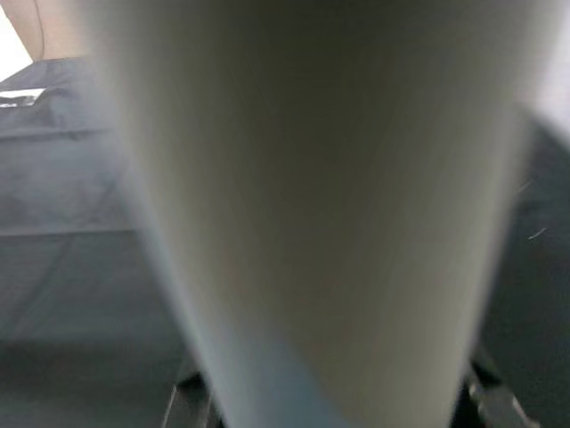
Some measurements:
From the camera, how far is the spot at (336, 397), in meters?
0.063 m
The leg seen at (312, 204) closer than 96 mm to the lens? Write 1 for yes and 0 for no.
1
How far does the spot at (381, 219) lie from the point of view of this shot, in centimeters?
4.6 cm
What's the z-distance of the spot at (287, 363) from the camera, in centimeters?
5.9 cm
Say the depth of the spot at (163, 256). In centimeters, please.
6.1 cm
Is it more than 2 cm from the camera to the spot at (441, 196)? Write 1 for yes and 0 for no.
1
